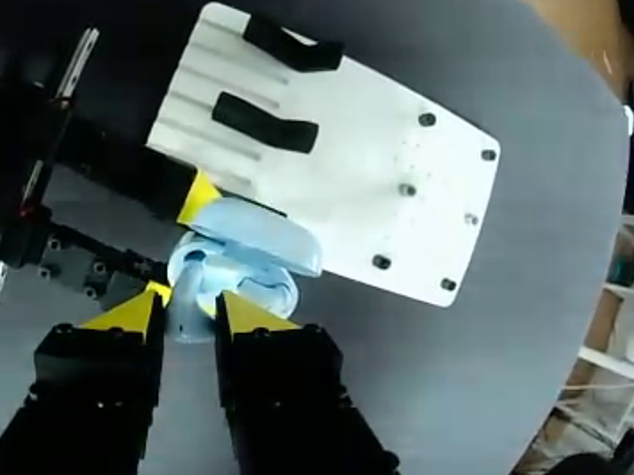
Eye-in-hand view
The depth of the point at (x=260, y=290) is 13.5 centimeters.
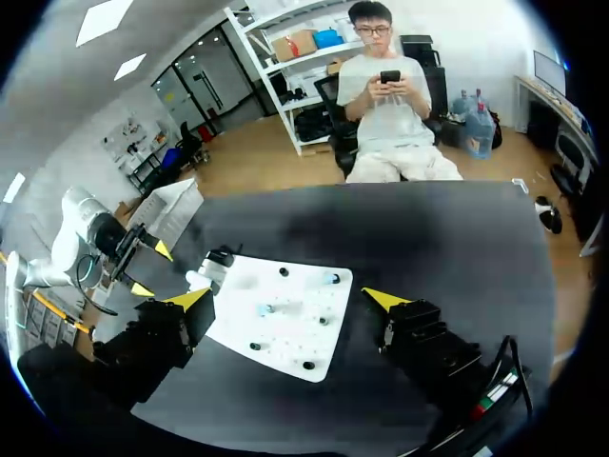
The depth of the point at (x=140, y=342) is 4.5 centimeters.
